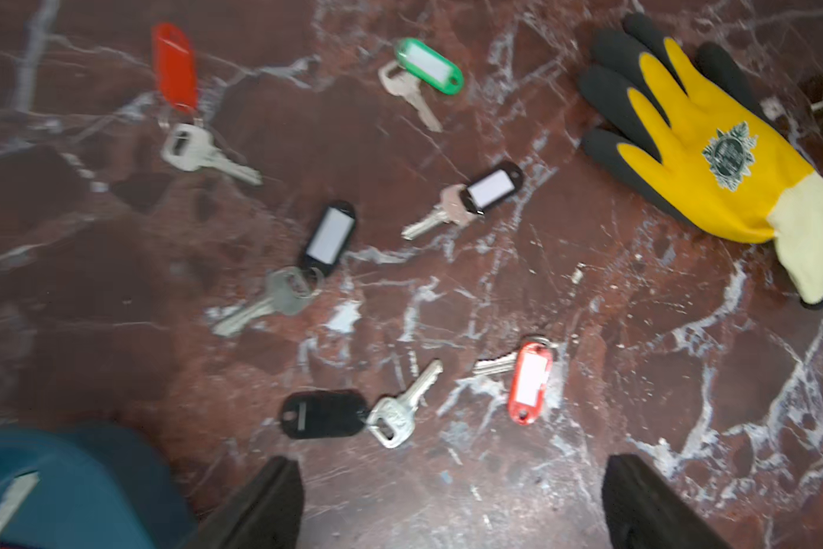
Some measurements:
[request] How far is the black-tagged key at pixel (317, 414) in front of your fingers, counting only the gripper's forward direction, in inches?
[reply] For the fingertips to be even with the black-tagged key at pixel (317, 414), the arm must advance 3.9 in.
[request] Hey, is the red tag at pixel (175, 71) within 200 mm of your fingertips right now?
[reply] No.
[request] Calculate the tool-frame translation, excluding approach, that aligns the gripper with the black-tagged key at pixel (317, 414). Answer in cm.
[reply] Aligning the claw with the black-tagged key at pixel (317, 414) in the gripper frame takes 7.5 cm to the left and 9.0 cm down.
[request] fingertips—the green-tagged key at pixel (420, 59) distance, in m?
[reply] The separation between the fingertips and the green-tagged key at pixel (420, 59) measures 0.247 m.
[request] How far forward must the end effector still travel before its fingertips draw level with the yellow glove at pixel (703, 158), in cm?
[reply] The gripper's remaining advance to be level with the yellow glove at pixel (703, 158) is 21.7 cm.
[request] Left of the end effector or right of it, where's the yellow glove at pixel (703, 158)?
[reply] To bring the tool in line with the yellow glove at pixel (703, 158), nudge it right.
